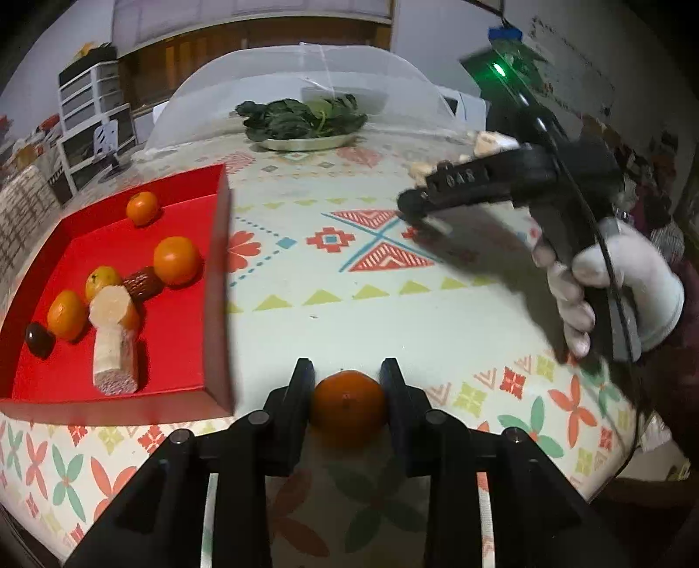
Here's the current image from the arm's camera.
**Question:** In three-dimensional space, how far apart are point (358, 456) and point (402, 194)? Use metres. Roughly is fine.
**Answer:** ~0.20m

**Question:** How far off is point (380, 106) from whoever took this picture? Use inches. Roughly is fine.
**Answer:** ~17in

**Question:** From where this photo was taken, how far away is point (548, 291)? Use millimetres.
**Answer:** ~189mm

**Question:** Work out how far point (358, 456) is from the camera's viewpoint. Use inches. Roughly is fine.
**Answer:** ~4in

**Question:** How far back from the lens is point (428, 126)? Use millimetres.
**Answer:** ~455mm

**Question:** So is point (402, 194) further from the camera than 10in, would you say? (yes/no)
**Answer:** no

